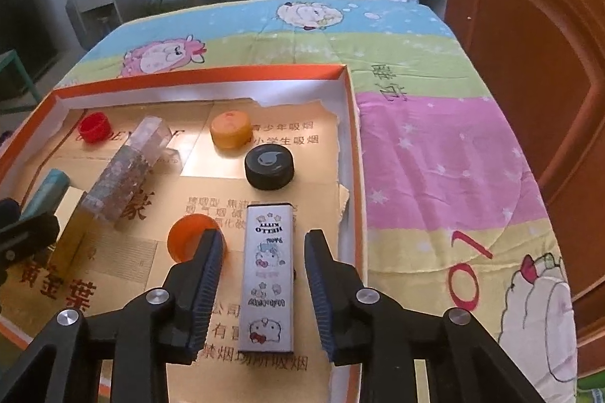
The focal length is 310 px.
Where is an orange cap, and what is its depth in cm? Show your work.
Position in the image: (231, 128)
Opposite edges: (211, 135), (251, 125)
Size in pixels = sqrt((251 - 211)^2 + (135 - 125)^2) = 41 px
True size: about 2.8 cm
Distance from the camera = focal length * true size / size in pixels = 310 * 2.8 / 41 = 21.2 cm
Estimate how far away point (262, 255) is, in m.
0.144
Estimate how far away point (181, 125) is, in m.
0.235
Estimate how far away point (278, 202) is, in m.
0.176
